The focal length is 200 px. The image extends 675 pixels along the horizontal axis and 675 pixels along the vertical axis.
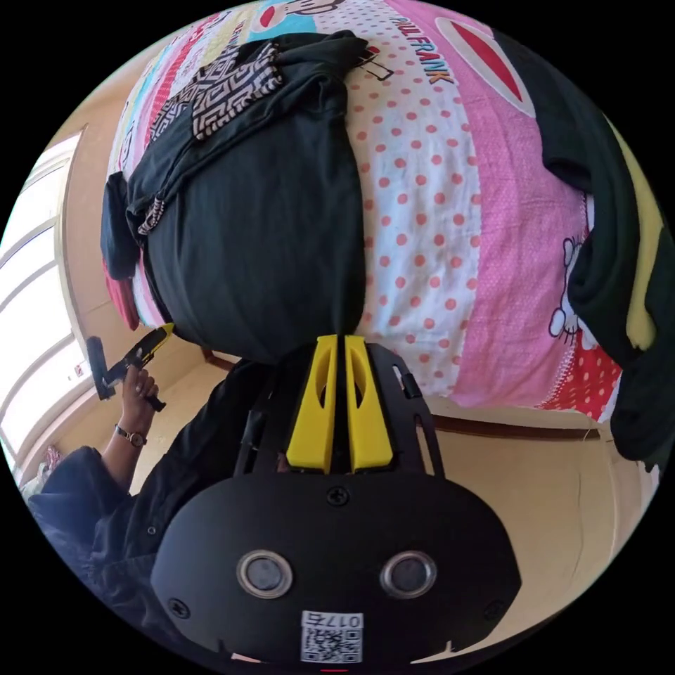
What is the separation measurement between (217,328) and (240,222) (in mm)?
147

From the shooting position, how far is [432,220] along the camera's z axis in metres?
0.117

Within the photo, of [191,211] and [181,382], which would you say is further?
[181,382]

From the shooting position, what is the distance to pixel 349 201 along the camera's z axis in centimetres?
13.3

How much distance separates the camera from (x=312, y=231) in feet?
0.493

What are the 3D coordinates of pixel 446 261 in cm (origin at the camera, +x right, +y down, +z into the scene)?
(8.2, -6.0, 12.3)

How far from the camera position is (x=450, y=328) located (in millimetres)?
139

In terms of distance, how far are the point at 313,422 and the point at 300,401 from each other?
1.2 centimetres

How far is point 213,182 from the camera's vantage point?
0.521ft

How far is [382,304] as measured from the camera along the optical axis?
157 mm

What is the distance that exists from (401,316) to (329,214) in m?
0.102

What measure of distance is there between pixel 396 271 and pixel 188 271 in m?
0.270

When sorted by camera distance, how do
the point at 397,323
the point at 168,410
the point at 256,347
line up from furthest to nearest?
the point at 168,410 > the point at 256,347 > the point at 397,323

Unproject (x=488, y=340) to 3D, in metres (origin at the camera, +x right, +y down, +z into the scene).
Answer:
(0.121, -0.002, 0.127)

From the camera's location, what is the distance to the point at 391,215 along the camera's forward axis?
128 millimetres

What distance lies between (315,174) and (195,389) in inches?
65.99

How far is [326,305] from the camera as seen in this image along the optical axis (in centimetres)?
17.2

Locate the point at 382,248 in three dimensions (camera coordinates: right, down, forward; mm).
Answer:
(37, -73, 140)

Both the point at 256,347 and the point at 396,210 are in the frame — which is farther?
the point at 256,347

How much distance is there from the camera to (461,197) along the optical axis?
0.328 ft

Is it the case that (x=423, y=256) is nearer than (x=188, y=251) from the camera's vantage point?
Yes

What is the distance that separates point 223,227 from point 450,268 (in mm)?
228

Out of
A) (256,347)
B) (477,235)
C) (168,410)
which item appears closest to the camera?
(477,235)
